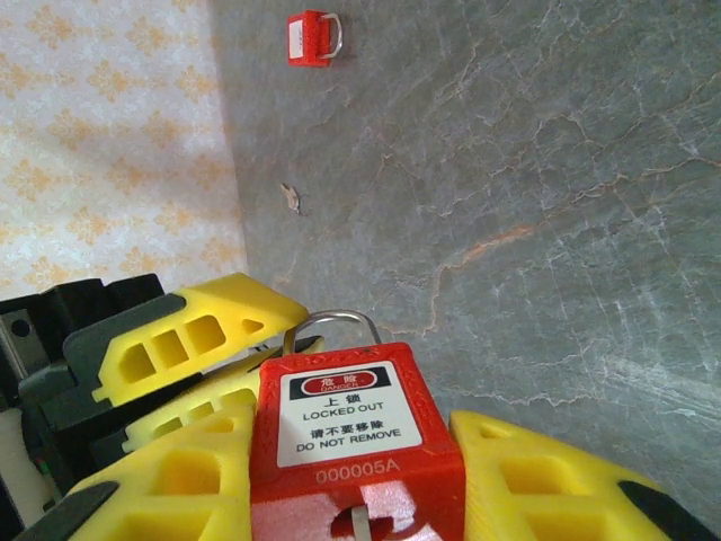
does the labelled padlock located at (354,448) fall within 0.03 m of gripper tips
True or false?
true
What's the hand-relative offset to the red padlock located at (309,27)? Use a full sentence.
To touch the red padlock located at (309,27), the robot must shift its gripper 0.044 m left, 0.091 m up and 0.323 m forward.
